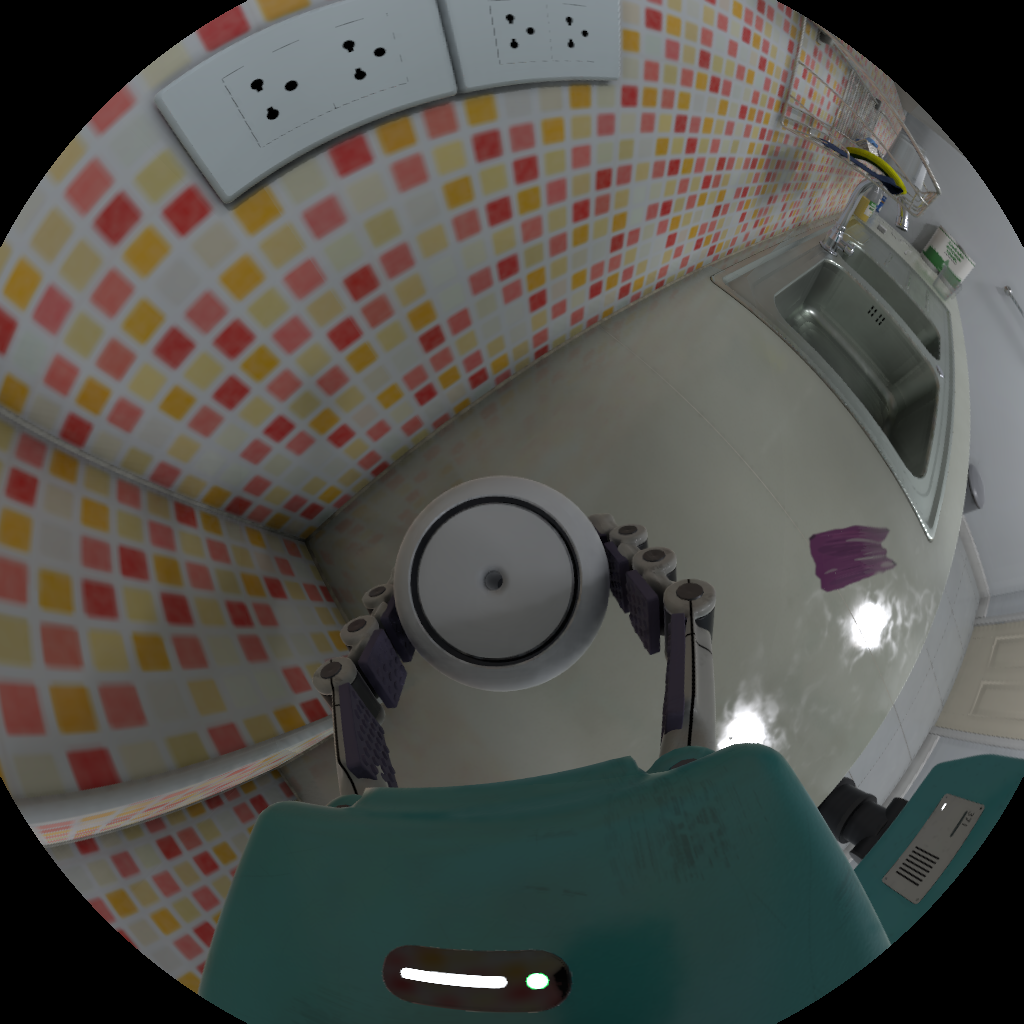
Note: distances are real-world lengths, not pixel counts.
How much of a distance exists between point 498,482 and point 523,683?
66mm

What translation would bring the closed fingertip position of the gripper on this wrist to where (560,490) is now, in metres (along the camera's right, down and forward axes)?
(0.045, -0.046, 0.152)

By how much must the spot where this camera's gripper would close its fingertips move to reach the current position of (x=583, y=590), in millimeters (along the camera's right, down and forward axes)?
(24, -3, -45)

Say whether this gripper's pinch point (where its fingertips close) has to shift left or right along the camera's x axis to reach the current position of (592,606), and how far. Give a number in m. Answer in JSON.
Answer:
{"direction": "right", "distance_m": 0.028}

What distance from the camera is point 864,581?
23.5 centimetres

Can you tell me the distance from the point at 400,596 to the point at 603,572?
67mm

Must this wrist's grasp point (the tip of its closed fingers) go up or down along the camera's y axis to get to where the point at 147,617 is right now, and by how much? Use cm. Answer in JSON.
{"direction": "down", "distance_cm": 2.4}

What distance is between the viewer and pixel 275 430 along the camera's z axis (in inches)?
7.67

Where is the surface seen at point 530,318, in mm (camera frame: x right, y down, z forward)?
(16, -173, 277)

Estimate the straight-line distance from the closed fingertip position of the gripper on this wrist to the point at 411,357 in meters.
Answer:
0.180

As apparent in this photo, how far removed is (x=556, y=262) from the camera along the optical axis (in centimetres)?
23.3

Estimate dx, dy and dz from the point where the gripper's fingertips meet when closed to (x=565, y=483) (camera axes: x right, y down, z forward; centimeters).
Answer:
(5.0, -5.2, 15.3)

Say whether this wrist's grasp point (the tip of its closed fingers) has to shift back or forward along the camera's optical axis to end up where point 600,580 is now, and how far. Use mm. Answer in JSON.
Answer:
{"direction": "back", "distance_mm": 42}

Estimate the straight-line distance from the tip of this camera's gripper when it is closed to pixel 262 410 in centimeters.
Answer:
18.4

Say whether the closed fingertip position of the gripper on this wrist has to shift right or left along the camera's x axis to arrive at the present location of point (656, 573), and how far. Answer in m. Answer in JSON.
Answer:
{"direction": "right", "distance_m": 0.047}

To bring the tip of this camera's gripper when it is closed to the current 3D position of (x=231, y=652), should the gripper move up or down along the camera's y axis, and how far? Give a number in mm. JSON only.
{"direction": "down", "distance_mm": 52}

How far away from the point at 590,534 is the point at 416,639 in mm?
66

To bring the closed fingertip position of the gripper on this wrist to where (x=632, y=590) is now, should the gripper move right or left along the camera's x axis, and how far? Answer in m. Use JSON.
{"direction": "right", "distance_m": 0.039}

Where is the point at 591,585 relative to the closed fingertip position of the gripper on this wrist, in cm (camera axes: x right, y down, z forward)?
(2.7, -0.5, -4.4)

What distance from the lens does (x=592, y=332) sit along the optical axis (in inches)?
13.47
